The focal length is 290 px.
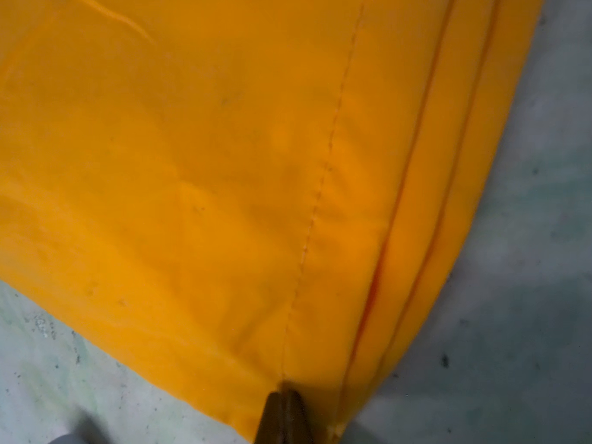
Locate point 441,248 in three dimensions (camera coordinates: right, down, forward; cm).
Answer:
(3.8, 0.7, 7.9)

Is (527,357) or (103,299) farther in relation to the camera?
(103,299)

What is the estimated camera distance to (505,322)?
0.077 m

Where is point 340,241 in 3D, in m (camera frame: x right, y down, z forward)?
(0.012, 0.005, 0.083)

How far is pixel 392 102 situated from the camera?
3.11 inches

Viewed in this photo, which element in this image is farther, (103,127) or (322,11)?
(103,127)

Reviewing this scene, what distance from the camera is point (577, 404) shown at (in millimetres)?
73

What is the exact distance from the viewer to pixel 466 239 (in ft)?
0.258

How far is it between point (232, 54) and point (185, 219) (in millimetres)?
50

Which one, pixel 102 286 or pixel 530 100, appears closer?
pixel 530 100

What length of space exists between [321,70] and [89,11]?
8.9cm

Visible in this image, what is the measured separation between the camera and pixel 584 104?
71 millimetres

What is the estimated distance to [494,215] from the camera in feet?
0.252

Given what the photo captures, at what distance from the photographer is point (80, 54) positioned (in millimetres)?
105

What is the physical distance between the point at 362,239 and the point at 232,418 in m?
0.072

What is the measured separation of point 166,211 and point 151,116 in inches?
1.21

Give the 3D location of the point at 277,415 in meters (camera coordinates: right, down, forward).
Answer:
(-0.005, 0.050, 0.079)

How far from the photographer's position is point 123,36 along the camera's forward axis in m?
0.100

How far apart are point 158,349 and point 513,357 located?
0.359 ft

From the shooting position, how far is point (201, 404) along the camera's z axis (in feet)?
0.322

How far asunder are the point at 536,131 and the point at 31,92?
168 mm
